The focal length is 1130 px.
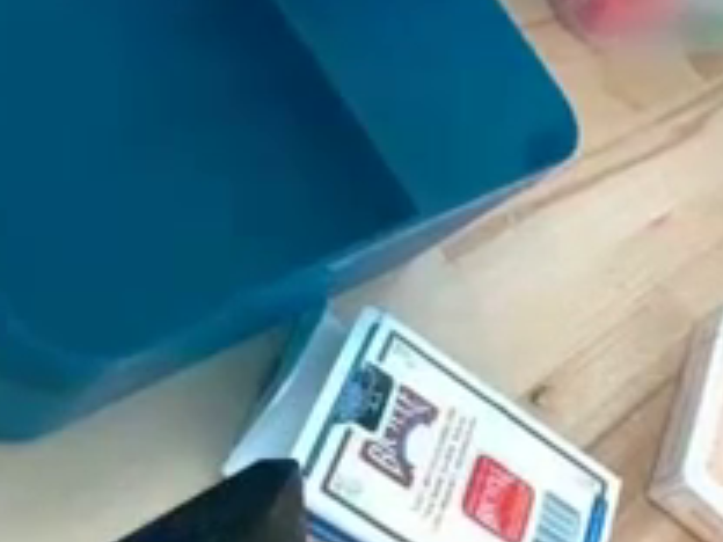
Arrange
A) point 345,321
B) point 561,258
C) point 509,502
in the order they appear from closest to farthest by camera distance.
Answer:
point 509,502 → point 345,321 → point 561,258

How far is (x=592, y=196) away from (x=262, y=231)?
151mm

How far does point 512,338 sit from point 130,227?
129 mm

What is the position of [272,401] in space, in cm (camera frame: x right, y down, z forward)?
(-2.2, 3.4, 29.7)

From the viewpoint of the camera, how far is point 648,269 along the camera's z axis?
426mm

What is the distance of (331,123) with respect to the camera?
1.236 ft

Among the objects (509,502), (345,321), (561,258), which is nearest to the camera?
(509,502)

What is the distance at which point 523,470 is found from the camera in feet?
1.039

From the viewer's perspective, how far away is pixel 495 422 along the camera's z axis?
320mm

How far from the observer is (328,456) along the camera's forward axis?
28.7 cm

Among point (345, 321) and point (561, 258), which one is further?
point (561, 258)

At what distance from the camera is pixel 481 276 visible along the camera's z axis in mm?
377

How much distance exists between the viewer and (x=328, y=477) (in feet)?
0.931

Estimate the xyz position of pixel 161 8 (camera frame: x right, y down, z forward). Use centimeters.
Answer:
(-6.0, -8.1, 36.3)

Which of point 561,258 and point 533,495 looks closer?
point 533,495

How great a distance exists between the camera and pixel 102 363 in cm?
21.8

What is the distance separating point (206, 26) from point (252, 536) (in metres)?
0.300

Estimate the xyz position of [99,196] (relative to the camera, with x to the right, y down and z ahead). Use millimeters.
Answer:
(-69, -20, 316)

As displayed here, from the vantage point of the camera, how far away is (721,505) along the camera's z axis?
14.09 inches

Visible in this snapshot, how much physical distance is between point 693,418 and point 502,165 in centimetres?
11.0

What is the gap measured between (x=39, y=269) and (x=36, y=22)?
81 mm

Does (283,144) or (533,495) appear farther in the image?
(283,144)

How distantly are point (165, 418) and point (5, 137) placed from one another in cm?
8.6
